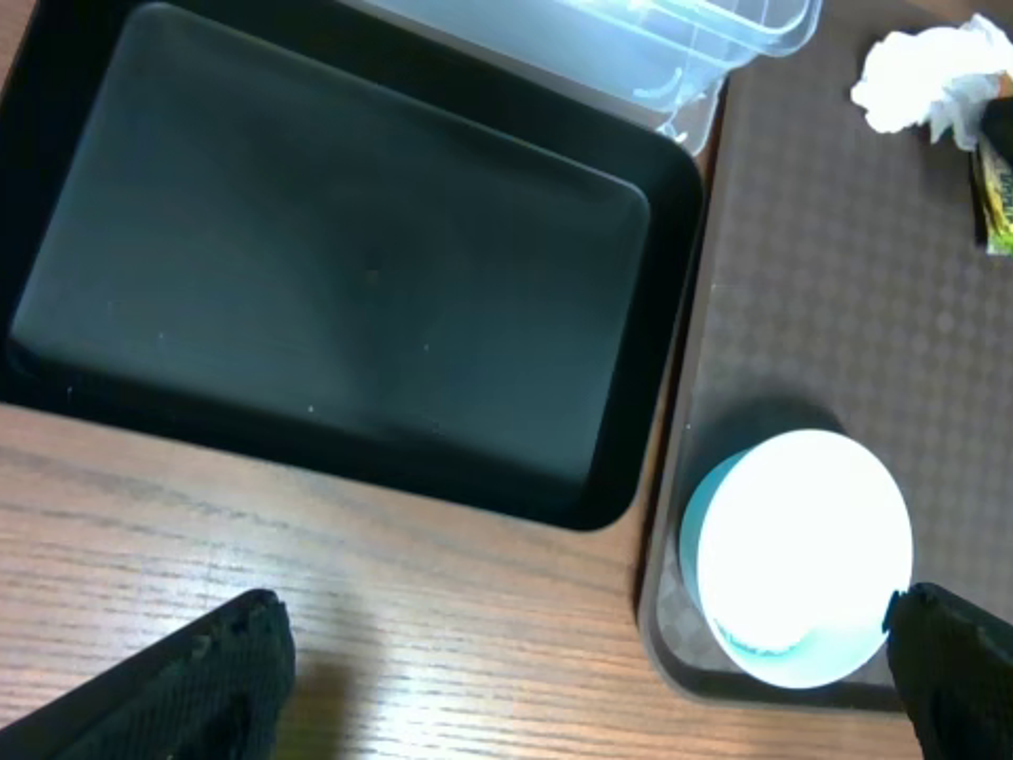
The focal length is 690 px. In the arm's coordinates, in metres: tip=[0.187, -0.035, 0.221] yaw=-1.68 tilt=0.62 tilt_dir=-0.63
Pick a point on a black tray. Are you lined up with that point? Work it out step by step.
Black tray: pixel (315, 254)
Going straight down, the gripper lands at: (415, 491)
Gap right in the picture ≈ -0.046 m
Gap up in the picture ≈ 0.104 m
Picture right, in the arm's axes = (cos(yaw), sin(yaw)) = (cos(-1.68), sin(-1.68)) = (-0.109, -0.994)
Picture up, in the arm's axes = (-sin(yaw), cos(yaw)) = (0.994, -0.109)
Move = gap right × picture right + gap up × picture up = -0.046 × (-0.109, -0.994) + 0.104 × (0.994, -0.109) = (0.108, 0.034) m
Goal = tip + move = (0.187, -0.035) + (0.108, 0.034) = (0.295, -0.001) m
Length of the move = √(0.108² + 0.034²) = 0.113 m
Lined up (within 0.02 m)? 0.113 ≥ 0.02, so no
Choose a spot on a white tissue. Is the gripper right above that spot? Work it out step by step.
White tissue: pixel (933, 70)
Going straight down, the gripper lands at: (415, 491)
Gap right in the picture ≈ 0.280 m
Gap up in the picture ≈ 0.236 m
Picture right, in the arm's axes = (cos(yaw), sin(yaw)) = (cos(-1.68), sin(-1.68)) = (-0.109, -0.994)
Picture up, in the arm's axes = (-sin(yaw), cos(yaw)) = (0.994, -0.109)
Move = gap right × picture right + gap up × picture up = 0.280 × (-0.109, -0.994) + 0.236 × (0.994, -0.109) = (0.204, -0.304) m
Goal = tip + move = (0.187, -0.035) + (0.204, -0.304) = (0.391, -0.339) m
Length of the move = √(0.204² + (-0.304)²) = 0.366 m
Lined up (within 0.02 m)? 0.366 ≥ 0.02, so no
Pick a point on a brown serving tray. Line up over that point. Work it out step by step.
Brown serving tray: pixel (897, 338)
Going straight down, the gripper lands at: (415, 491)
Gap right in the picture ≈ 0.277 m
Gap up in the picture ≈ 0.084 m
Picture right, in the arm's axes = (cos(yaw), sin(yaw)) = (cos(-1.68), sin(-1.68)) = (-0.109, -0.994)
Picture up, in the arm's axes = (-sin(yaw), cos(yaw)) = (0.994, -0.109)
Move = gap right × picture right + gap up × picture up = 0.277 × (-0.109, -0.994) + 0.084 × (0.994, -0.109) = (0.053, -0.284) m
Goal = tip + move = (0.187, -0.035) + (0.053, -0.284) = (0.240, -0.319) m
Length of the move = √(0.053² + (-0.284)²) = 0.289 m
Lined up to begin with (within 0.02 m)? 0.289 ≥ 0.02, so no
